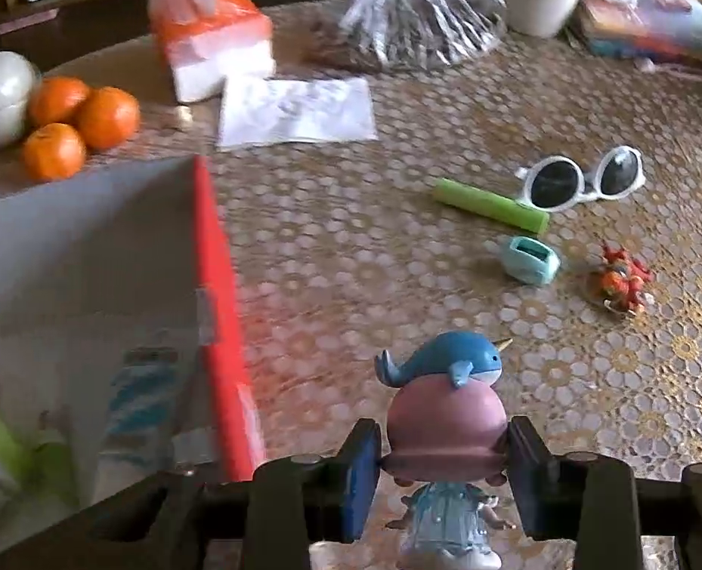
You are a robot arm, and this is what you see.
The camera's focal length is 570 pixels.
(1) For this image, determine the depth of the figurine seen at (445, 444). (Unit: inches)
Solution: Looks like 5.3 in.
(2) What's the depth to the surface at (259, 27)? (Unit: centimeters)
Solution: It's roughly 45.0 cm from the lens.
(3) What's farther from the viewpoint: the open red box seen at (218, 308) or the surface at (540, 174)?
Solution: That would be the surface at (540, 174).
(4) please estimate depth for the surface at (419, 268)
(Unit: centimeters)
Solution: 36.5 cm or so.
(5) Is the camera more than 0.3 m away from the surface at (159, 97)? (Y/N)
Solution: Y
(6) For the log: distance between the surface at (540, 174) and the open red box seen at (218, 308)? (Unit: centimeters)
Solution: ~25.1 cm
